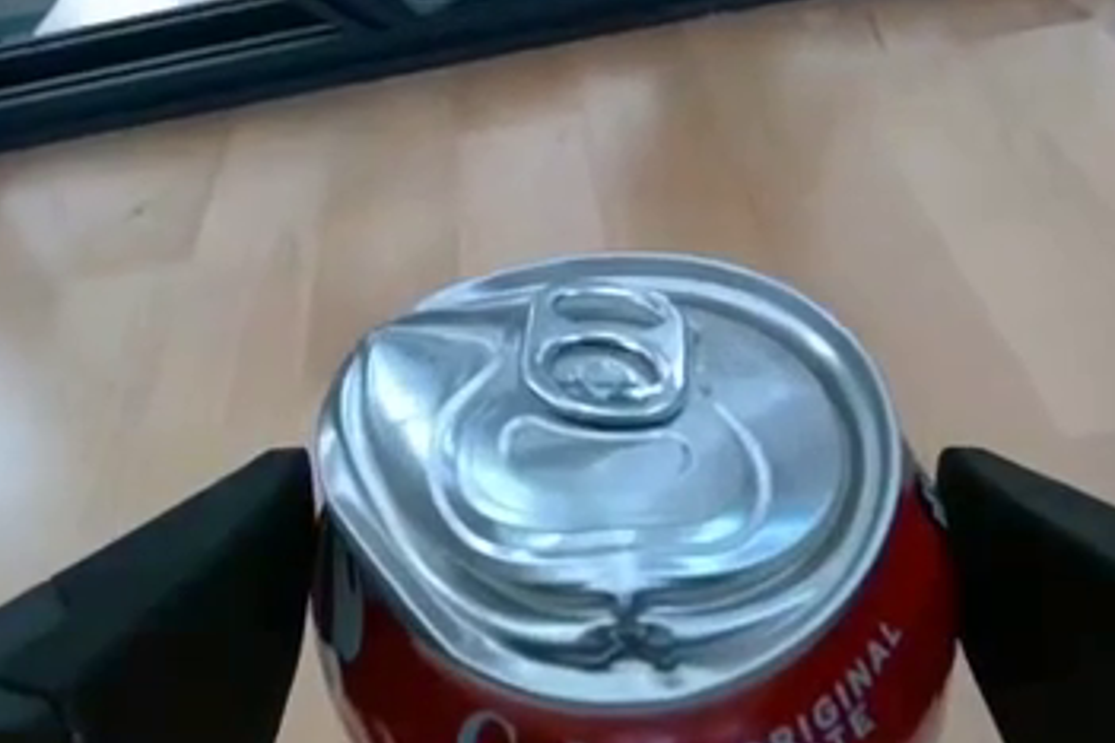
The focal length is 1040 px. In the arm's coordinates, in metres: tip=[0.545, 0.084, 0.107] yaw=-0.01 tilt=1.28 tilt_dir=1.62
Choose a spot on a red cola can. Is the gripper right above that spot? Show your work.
Red cola can: at (636, 604)
Going straight down, the gripper lands at: (630, 514)
Gap right in the picture ≈ 0.001 m
Gap up in the picture ≈ -0.022 m
Picture right, in the arm's axes = (cos(yaw), sin(yaw)) = (cos(-0.01), sin(-0.01)) = (1.000, -0.010)
Picture up, in the arm's axes = (-sin(yaw), cos(yaw)) = (0.010, 1.000)
Move = gap right × picture right + gap up × picture up = 0.001 × (1.000, -0.010) + (-0.022) × (0.010, 1.000) = (0.001, -0.022) m
Goal = tip + move = (0.545, 0.084) + (0.001, -0.022) = (0.546, 0.062) m
Length of the move = √(0.001² + (-0.022)²) = 0.022 m
Lined up (within 0.02 m)? 0.022 ≥ 0.02, so no
